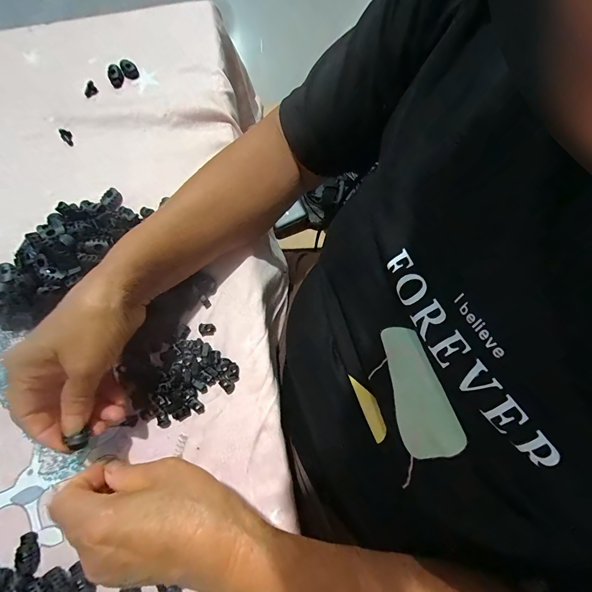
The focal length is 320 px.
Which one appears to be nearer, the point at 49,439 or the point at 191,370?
the point at 49,439

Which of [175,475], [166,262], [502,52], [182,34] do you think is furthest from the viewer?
[182,34]

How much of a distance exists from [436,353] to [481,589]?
0.166 meters

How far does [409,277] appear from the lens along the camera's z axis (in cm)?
19.5

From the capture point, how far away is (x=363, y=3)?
5.769 feet

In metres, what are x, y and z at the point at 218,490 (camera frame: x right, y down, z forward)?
(-0.051, 0.129, 0.211)

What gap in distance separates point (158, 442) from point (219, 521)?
129 millimetres

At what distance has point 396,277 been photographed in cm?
20.0

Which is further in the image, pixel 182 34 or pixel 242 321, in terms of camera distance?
pixel 182 34

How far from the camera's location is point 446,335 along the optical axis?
6.93 inches

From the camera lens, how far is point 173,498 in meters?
0.203

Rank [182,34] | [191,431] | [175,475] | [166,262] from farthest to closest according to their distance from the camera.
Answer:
[182,34]
[191,431]
[166,262]
[175,475]

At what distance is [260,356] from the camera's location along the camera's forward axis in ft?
1.038

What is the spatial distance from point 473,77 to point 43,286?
0.388 m

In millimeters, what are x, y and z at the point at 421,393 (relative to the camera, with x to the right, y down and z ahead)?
(75, 58, 190)

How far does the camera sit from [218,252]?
31.1cm

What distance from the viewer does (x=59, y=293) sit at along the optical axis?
1.010 ft

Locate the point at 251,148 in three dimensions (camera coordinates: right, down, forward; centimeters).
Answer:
(-4.3, -14.2, 30.7)

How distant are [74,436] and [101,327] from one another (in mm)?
91

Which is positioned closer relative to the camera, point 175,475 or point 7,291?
point 175,475

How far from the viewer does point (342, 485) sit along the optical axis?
29.3 cm

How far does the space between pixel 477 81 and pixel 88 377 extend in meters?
0.321

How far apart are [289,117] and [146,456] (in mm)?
349
